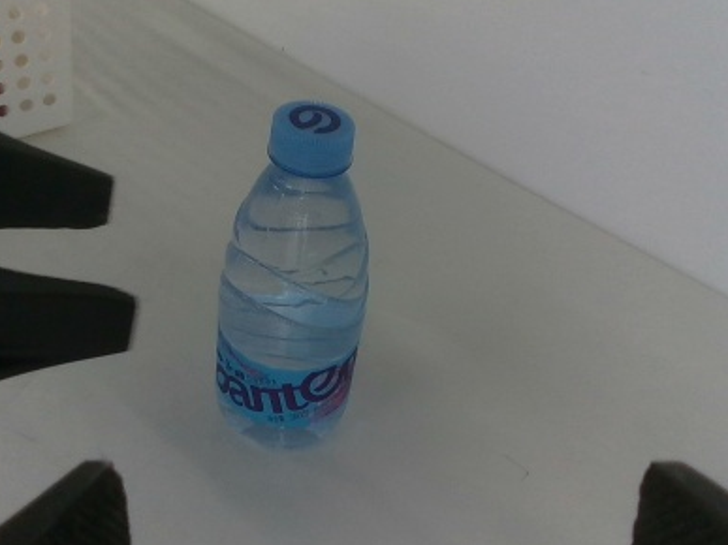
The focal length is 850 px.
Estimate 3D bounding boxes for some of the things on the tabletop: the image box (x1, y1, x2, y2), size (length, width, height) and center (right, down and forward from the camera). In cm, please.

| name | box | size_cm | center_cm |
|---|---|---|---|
| clear plastic water bottle | [216, 101, 369, 447] | [5.0, 5.0, 16.1] | [-2.9, 1.7, 35.8] |

